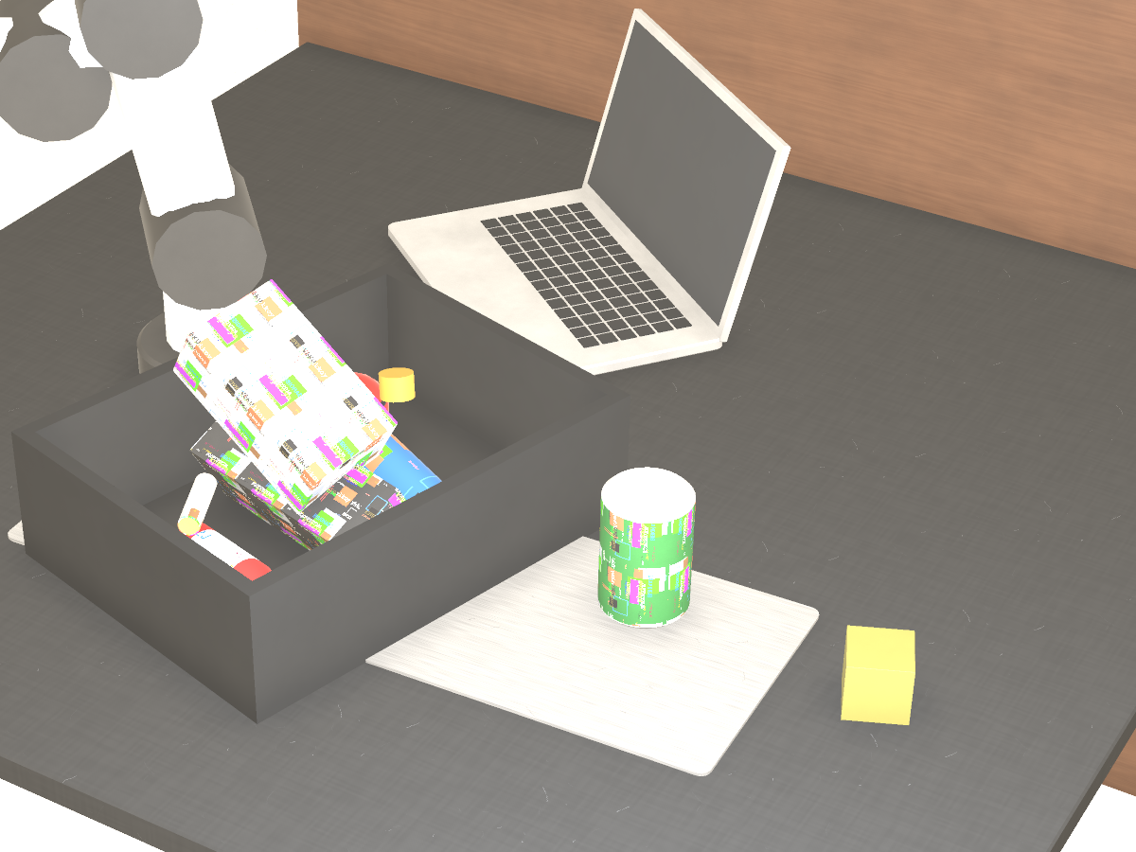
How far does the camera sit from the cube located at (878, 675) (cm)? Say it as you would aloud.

one hundred eighty-nine centimetres

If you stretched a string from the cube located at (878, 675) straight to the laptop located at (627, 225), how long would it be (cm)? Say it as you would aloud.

seventy-six centimetres

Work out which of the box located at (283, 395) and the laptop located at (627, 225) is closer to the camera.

the box

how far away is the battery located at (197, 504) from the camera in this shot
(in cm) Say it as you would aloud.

two hundred three centimetres

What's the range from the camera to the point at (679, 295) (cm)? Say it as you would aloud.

two hundred forty-three centimetres

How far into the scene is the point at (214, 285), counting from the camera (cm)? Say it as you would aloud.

two hundred twenty-one centimetres

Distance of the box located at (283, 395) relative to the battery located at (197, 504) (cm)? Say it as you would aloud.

twelve centimetres

